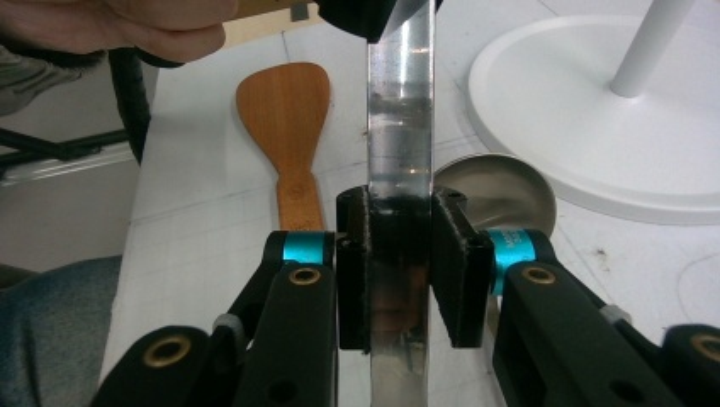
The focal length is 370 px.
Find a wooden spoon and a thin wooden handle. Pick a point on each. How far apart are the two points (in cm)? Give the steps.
Wooden spoon: at (284, 94), depth ≈ 29.1 cm
Thin wooden handle: at (298, 200), depth ≈ 22.2 cm
Gap in the image plane ≈ 8.8 cm
Depth gap = 29.1 − 22.2 = 6.9 cm
Total distance = √(gap in the image plane² + depth gap²) = √(8.8² + 6.9²) = 11.2 cm
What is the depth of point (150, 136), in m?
0.287
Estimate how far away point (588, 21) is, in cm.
30.9
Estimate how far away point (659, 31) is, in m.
0.213
